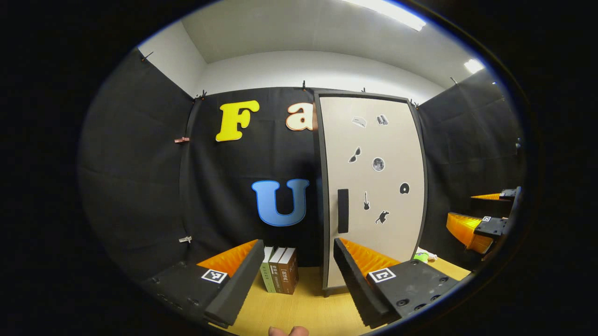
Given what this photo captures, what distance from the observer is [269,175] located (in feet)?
2.787

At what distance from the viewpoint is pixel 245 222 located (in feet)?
2.638

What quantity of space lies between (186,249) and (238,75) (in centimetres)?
148.2

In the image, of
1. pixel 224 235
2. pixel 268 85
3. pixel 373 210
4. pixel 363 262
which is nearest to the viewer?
pixel 363 262

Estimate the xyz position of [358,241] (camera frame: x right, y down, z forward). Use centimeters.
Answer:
(18.9, 25.5, 39.2)

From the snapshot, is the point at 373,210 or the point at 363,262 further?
the point at 373,210

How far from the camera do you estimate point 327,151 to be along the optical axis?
1.398ft

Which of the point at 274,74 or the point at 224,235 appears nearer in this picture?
the point at 224,235

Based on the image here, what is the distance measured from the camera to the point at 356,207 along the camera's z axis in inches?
15.74

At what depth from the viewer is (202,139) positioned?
80.4 cm

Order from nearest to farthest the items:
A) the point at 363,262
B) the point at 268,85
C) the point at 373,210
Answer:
the point at 363,262 < the point at 373,210 < the point at 268,85

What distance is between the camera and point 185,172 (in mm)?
728

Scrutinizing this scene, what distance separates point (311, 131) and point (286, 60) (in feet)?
2.654

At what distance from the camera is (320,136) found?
0.435 meters

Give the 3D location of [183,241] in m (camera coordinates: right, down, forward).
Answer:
(-0.684, 0.484, 0.587)

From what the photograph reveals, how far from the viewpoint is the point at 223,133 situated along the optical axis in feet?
2.761

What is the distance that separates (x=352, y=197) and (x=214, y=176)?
765mm

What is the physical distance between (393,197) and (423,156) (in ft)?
0.693

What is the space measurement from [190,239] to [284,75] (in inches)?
57.34

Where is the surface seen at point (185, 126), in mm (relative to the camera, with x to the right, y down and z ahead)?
(-778, -337, 774)

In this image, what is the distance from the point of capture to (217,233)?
2.462ft

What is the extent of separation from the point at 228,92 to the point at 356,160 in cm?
103.2

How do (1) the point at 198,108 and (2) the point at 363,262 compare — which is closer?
(2) the point at 363,262
